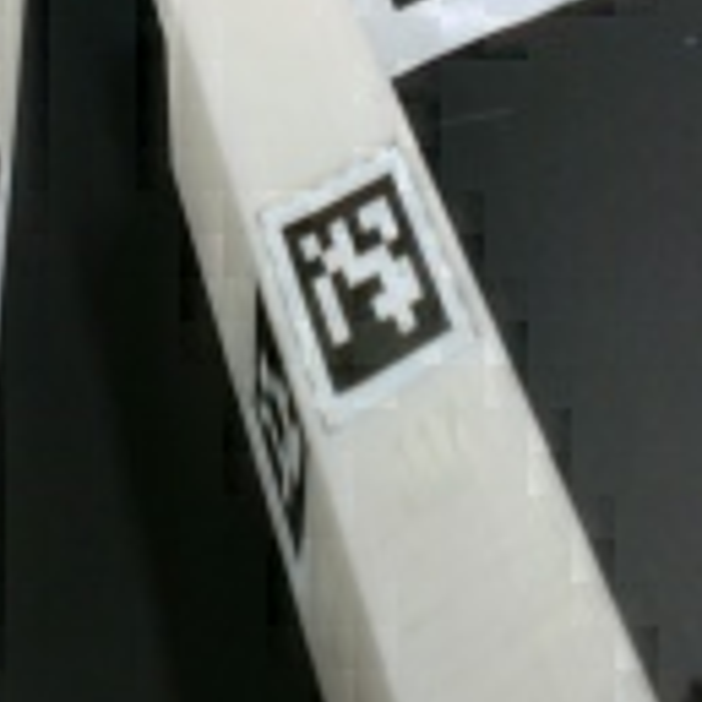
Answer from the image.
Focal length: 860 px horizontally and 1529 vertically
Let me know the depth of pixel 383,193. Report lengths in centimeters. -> ~13.9 cm
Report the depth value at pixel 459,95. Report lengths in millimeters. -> ~193 mm
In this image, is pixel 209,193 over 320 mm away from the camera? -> no
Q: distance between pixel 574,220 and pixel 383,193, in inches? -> ~2.4 in
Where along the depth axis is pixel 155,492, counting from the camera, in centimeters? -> ~14.9 cm
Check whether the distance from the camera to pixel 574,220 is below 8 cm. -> no
